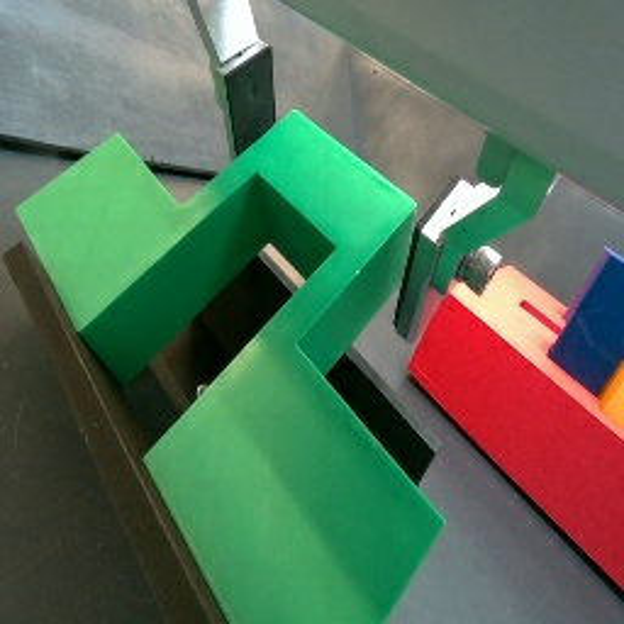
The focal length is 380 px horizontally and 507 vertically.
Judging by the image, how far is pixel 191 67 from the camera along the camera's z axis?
0.347 metres

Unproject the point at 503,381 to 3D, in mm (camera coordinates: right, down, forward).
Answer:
(116, 31, 222)

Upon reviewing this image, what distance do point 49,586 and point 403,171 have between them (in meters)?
0.549

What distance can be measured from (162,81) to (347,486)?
0.318 metres

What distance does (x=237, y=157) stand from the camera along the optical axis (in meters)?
0.153

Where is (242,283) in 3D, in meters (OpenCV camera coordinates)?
(-0.028, -0.009, 0.171)

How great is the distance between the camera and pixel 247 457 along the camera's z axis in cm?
9.5

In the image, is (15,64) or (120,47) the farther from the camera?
(120,47)

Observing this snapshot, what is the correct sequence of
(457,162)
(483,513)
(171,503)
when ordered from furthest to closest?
(457,162), (483,513), (171,503)

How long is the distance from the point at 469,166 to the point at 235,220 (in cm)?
46.7

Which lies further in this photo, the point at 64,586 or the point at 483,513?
the point at 483,513

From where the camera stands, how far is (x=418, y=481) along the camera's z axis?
0.417ft

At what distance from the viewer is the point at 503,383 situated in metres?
0.222

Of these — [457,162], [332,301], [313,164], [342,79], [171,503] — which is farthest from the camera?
[342,79]

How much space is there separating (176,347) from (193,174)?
0.665 feet

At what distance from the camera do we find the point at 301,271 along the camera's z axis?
0.154 metres

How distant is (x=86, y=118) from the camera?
26.6 cm

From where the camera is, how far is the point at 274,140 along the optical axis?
14.9 cm

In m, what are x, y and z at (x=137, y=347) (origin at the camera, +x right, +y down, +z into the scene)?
(-0.060, 0.010, 0.136)

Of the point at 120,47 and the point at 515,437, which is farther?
the point at 120,47

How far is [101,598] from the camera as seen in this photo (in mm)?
101

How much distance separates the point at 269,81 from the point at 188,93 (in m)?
0.226

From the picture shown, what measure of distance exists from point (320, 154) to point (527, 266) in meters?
0.433
